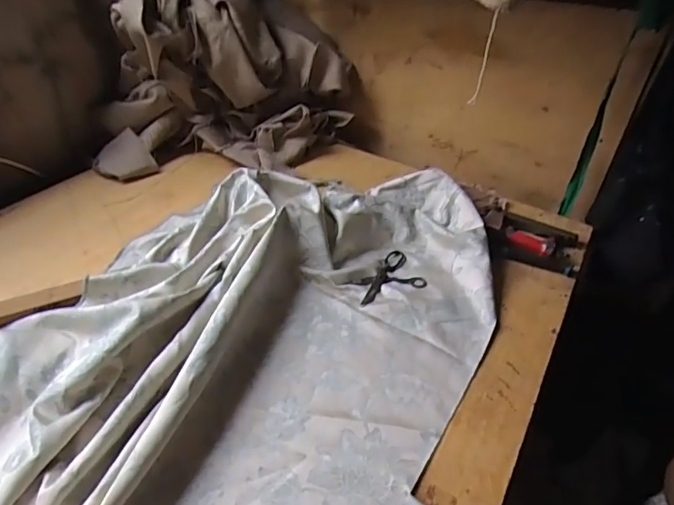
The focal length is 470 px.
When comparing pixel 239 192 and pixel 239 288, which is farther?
pixel 239 192

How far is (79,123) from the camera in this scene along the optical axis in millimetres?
1315

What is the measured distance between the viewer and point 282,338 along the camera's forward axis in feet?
2.879

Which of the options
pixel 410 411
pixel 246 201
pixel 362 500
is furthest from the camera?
pixel 246 201

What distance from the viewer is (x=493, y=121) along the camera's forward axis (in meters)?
1.319

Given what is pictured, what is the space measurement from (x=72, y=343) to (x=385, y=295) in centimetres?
59.0

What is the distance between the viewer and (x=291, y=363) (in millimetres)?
838

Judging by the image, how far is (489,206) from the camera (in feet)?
4.075

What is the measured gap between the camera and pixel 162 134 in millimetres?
1343

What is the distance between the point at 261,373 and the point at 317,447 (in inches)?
6.68

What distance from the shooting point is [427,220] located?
112.2 cm

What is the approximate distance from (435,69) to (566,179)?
0.460 meters

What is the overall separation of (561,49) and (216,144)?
36.70 inches

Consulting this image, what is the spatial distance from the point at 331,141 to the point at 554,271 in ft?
2.484

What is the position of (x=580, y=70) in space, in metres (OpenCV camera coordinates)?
(0.567, -0.424, 1.136)

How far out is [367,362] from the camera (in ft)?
2.769

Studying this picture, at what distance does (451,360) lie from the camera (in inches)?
34.08

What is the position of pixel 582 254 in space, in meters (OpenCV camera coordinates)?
(0.569, 0.004, 1.124)

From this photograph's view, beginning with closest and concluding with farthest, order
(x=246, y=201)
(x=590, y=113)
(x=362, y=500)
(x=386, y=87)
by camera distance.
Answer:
(x=362, y=500) → (x=246, y=201) → (x=590, y=113) → (x=386, y=87)

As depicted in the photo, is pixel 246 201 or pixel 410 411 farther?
pixel 246 201

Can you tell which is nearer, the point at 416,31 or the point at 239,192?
the point at 239,192

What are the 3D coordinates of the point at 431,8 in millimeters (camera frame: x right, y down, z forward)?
(242, -628, 1238)

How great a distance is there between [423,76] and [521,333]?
2.598 ft
